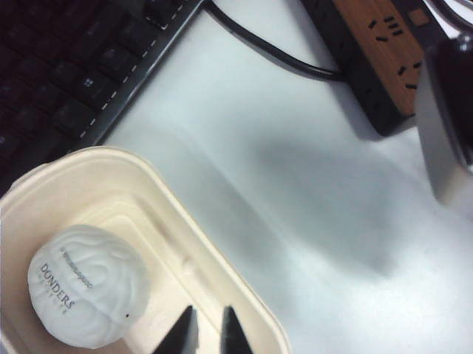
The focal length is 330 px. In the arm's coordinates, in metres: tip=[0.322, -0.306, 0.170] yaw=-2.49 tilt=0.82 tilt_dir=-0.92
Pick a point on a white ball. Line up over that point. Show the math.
White ball: pixel (89, 282)
Spot straight below the gripper: (225, 297)
Error right in the picture ≈ -0.069 m
Error up in the picture ≈ 0.006 m
Picture right, in the arm's axes = (cos(yaw), sin(yaw)) = (cos(-2.49), sin(-2.49)) = (-0.795, -0.606)
Picture up, in the arm's axes = (-sin(yaw), cos(yaw)) = (0.606, -0.795)
Move = error right × picture right + error up × picture up = -0.069 × (-0.795, -0.606) + 0.006 × (0.606, -0.795) = (0.058, 0.037) m
New position = tip + move = (0.322, -0.306) + (0.058, 0.037) = (0.380, -0.269) m
Distance to move = √(0.058² + 0.037²) = 0.069 m
Lined up before the move (within 0.02 m)? 0.069 ≥ 0.02, so no
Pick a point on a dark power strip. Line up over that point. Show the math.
Dark power strip: pixel (377, 40)
Spot straight below the gripper: (225, 297)
Error right in the picture ≈ 0.103 m
Error up in the picture ≈ 0.179 m
Picture right, in the arm's axes = (cos(yaw), sin(yaw)) = (cos(-2.49), sin(-2.49)) = (-0.795, -0.606)
Picture up, in the arm's axes = (-sin(yaw), cos(yaw)) = (0.606, -0.795)
Move = error right × picture right + error up × picture up = 0.103 × (-0.795, -0.606) + 0.179 × (0.606, -0.795) = (0.027, -0.205) m
New position = tip + move = (0.322, -0.306) + (0.027, -0.205) = (0.349, -0.511) m
Distance to move = √(0.027² + (-0.205)²) = 0.207 m
Lined up before the move (within 0.02 m)? 0.207 ≥ 0.02, so no
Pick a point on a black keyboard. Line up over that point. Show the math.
Black keyboard: pixel (77, 57)
Spot straight below the gripper: (225, 297)
Error right in the picture ≈ -0.101 m
Error up in the picture ≈ 0.146 m
Picture right, in the arm's axes = (cos(yaw), sin(yaw)) = (cos(-2.49), sin(-2.49)) = (-0.795, -0.606)
Picture up, in the arm's axes = (-sin(yaw), cos(yaw)) = (0.606, -0.795)
Move = error right × picture right + error up × picture up = -0.101 × (-0.795, -0.606) + 0.146 × (0.606, -0.795) = (0.169, -0.055) m
New position = tip + move = (0.322, -0.306) + (0.169, -0.055) = (0.491, -0.361) m
Distance to move = √(0.169² + (-0.055)²) = 0.178 m
Lined up before the move (within 0.02 m)? 0.178 ≥ 0.02, so no
